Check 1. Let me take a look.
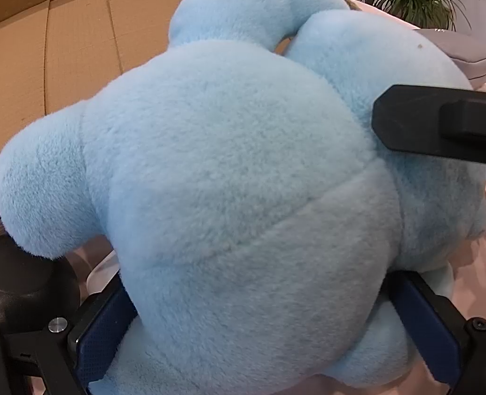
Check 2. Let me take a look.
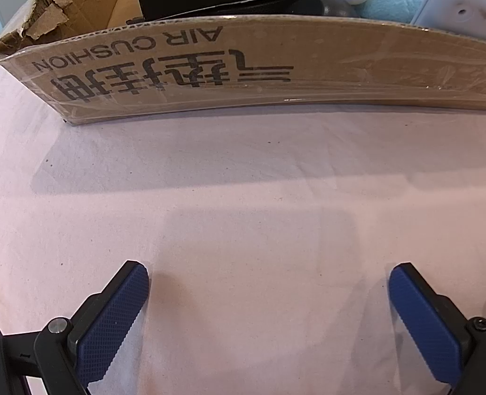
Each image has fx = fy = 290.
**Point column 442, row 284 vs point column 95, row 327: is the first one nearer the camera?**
No.

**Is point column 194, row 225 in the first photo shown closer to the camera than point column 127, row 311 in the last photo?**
Yes.

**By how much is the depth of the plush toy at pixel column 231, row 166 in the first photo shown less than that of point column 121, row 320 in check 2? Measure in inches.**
1.0

